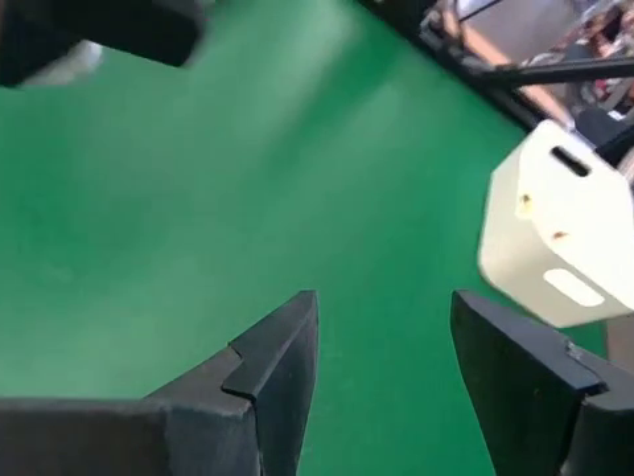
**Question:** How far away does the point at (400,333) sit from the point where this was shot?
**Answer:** 33.7 cm

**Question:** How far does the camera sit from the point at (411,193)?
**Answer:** 42.1 cm

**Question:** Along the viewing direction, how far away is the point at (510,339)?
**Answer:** 7.4 cm

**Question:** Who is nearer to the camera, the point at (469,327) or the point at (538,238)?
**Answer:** The point at (469,327)

